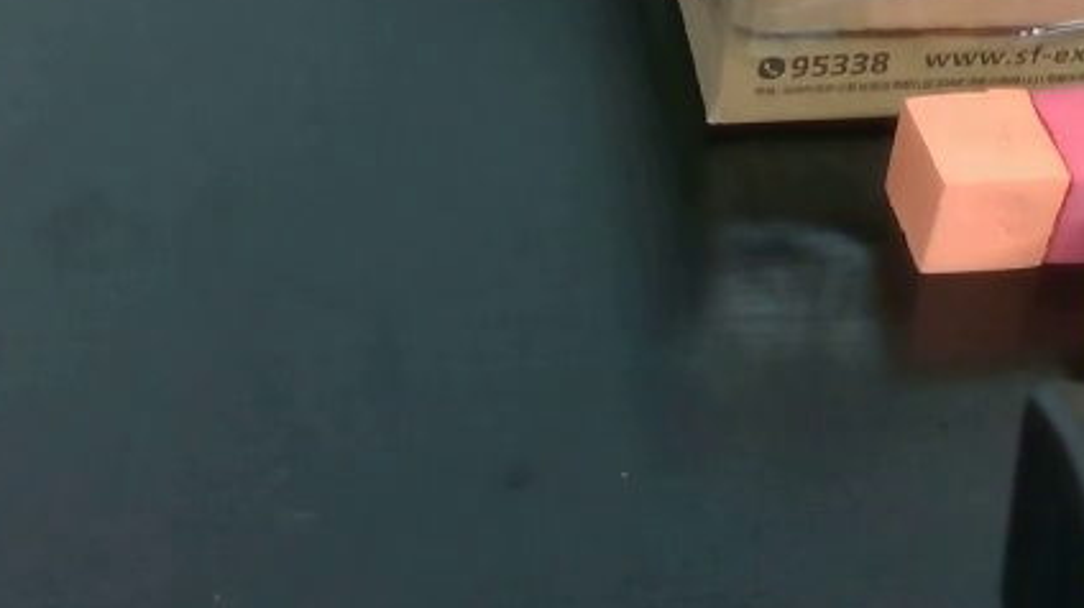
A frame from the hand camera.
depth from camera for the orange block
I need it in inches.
That's 16.5 inches.
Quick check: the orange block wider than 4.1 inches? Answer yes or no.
No
